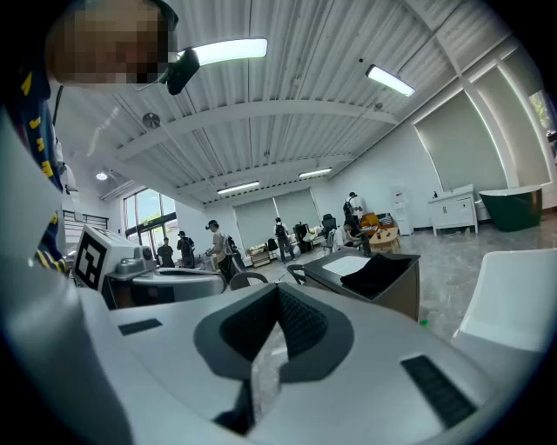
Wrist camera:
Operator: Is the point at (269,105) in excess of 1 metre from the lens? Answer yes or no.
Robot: Yes.
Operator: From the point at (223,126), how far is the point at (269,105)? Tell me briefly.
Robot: Looks like 0.80 metres.
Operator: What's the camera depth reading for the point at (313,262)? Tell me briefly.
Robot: Depth: 1.17 metres.
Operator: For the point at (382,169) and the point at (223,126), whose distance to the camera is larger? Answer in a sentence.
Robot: I think the point at (382,169).
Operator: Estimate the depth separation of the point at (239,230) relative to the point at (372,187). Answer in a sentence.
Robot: The point at (239,230) is 1.36 metres farther back.
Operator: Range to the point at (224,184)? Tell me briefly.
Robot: Approximately 3.85 metres.
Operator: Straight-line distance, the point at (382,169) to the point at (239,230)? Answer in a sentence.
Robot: It's about 5.36 metres.
